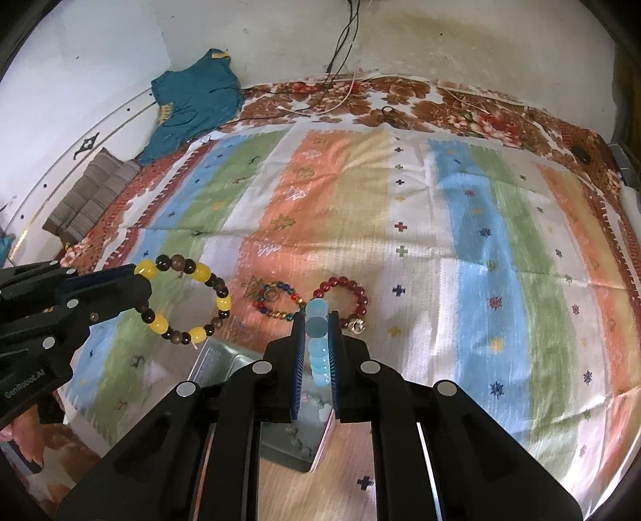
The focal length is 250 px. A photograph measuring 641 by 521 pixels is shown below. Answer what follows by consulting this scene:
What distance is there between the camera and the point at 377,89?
68.1 centimetres

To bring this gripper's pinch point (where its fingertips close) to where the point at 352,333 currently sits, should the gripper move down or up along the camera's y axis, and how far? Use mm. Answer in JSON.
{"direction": "down", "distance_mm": 45}

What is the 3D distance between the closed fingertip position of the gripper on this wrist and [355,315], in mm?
165

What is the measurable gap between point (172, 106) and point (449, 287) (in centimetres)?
110.2

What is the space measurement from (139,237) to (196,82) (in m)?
0.78

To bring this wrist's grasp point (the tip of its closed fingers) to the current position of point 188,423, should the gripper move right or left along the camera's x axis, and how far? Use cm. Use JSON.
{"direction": "left", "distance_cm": 3.8}

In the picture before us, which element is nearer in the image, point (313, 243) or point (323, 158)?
point (313, 243)

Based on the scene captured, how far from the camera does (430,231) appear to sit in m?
0.34

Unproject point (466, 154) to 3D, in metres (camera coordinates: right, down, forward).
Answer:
(0.346, -0.256, 0.468)

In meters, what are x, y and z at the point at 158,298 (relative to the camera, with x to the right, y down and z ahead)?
(-0.259, 0.057, 0.329)

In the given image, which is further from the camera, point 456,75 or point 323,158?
point 456,75

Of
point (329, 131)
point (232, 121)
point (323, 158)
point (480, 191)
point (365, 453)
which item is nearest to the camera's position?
point (365, 453)

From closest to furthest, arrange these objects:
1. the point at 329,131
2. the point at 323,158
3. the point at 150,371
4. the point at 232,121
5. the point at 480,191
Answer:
the point at 150,371 → the point at 480,191 → the point at 323,158 → the point at 329,131 → the point at 232,121

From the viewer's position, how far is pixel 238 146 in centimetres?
59.3

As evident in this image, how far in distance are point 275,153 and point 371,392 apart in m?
0.56

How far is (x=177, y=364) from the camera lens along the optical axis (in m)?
0.26

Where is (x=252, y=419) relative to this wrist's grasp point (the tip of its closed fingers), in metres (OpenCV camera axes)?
(-0.020, 0.006, -0.074)

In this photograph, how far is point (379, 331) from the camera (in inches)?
10.66

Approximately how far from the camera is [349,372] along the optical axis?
3.00 inches

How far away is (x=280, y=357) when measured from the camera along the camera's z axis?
0.276 feet

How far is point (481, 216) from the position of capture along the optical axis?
349 millimetres

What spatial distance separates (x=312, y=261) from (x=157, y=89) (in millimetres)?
1140

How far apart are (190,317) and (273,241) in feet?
0.55

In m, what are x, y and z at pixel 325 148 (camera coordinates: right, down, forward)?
(0.013, -0.258, 0.516)

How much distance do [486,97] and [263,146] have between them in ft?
2.57

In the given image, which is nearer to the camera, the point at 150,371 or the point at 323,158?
the point at 150,371

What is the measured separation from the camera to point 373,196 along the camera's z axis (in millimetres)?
402
